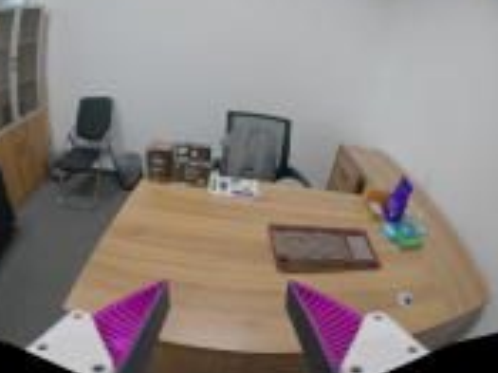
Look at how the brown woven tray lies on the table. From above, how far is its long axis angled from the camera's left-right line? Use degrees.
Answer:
roughly 3°
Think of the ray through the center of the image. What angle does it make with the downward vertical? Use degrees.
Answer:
roughly 59°
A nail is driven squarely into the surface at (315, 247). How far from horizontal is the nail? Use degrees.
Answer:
roughly 89°
